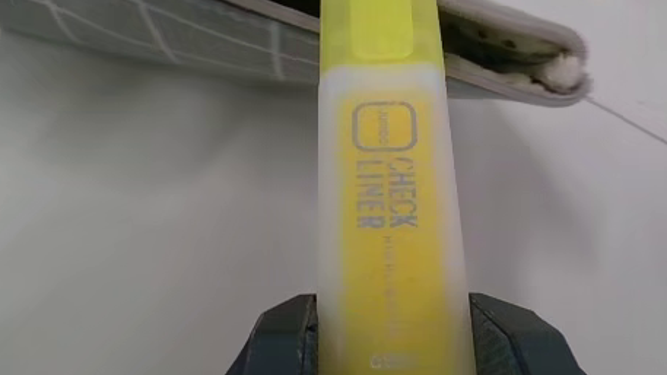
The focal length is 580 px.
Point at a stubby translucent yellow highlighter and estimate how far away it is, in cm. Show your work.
Pixel: (390, 219)
Opposite edges: (319, 224), (458, 219)
Apparent size = √((458 - 319)² + (224 - 219)²) = 139 px
Real size ≈ 2.3 cm
Distance = focal length × real size / apparent size = 580 × 2.3 / 139 = 9.6 cm
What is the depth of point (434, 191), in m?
0.098
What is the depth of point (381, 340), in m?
0.086
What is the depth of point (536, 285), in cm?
20.3
